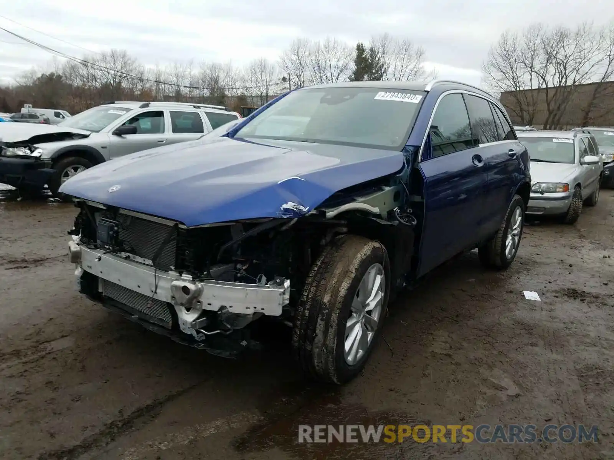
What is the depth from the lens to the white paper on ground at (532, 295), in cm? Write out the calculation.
Edges: (523, 294), (539, 296)
Physical size across the view: about 16.6 cm
Apparent size = sqrt((539 - 523)^2 + (296 - 294)^2) = 16 px
Focal length: about 480 px
Depth = focal length * physical size / apparent size = 480 * 16.6 / 16 = 498.0 cm
